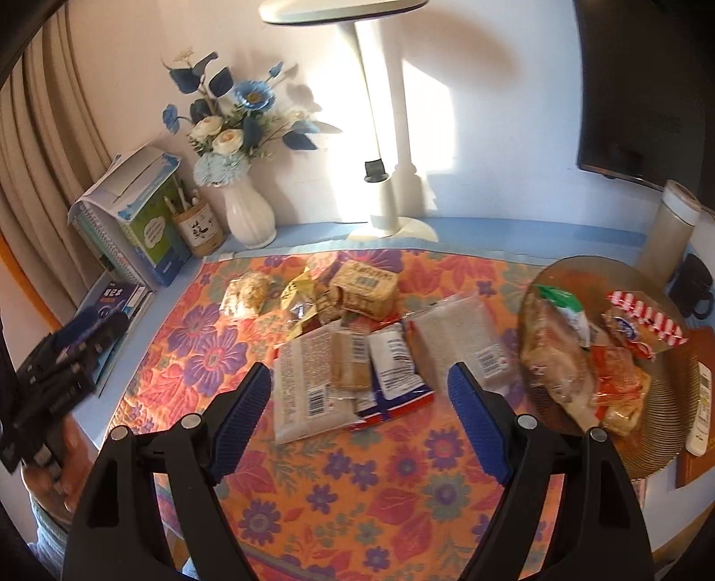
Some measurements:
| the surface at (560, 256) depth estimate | 14 inches |
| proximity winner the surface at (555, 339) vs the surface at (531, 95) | The surface at (555, 339) |
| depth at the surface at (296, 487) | 9 inches |
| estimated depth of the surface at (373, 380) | 10 inches |
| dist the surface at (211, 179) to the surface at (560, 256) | 23 inches |
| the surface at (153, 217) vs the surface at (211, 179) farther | The surface at (153, 217) |
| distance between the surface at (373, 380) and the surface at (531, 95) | 18 inches |
